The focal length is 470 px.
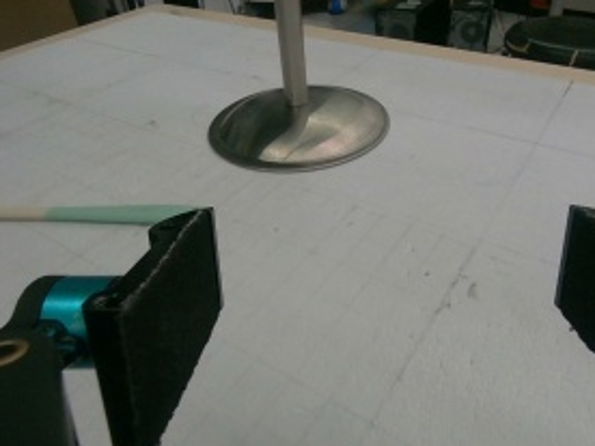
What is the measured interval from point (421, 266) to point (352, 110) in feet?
0.58

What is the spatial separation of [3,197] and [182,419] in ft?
0.78

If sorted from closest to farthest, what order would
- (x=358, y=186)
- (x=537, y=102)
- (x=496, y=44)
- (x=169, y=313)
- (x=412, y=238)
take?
1. (x=169, y=313)
2. (x=412, y=238)
3. (x=358, y=186)
4. (x=537, y=102)
5. (x=496, y=44)

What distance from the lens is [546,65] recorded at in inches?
17.40

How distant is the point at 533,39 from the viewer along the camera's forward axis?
1045mm

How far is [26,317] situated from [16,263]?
9.55 inches

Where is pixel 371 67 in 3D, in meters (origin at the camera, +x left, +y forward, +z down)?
(-0.076, 0.471, -0.158)

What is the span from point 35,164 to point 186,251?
34.4cm

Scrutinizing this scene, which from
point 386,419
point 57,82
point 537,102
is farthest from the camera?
point 57,82

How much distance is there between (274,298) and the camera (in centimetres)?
24.4

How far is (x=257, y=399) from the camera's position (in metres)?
0.20

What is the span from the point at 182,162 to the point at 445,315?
0.745 ft

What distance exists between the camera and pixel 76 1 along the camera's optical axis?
223.6cm

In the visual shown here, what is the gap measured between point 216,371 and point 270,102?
25.0cm

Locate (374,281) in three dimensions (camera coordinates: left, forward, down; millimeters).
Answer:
(-41, 245, 31)

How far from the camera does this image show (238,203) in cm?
31.2

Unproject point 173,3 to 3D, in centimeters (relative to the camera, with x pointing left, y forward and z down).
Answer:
(37.2, 144.8, -66.8)

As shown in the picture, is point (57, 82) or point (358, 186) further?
point (57, 82)

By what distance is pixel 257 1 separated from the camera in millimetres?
2842

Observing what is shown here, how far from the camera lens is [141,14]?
0.71 meters

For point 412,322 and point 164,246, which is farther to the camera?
point 412,322

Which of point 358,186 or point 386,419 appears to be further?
point 358,186

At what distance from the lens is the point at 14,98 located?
1.610 ft
